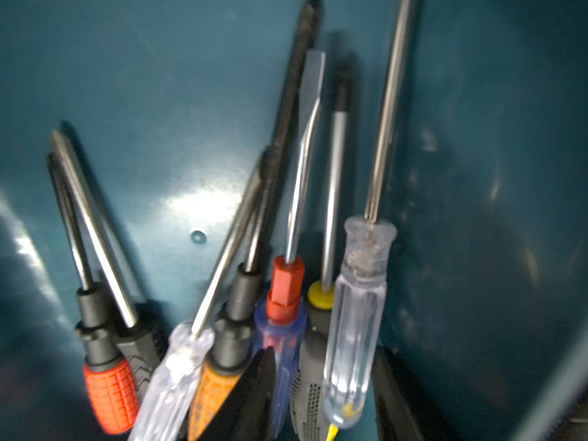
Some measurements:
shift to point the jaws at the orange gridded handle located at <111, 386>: left: 8.9cm / down: 1.7cm
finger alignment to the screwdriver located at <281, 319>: left: 1.6cm / up: 2.1cm
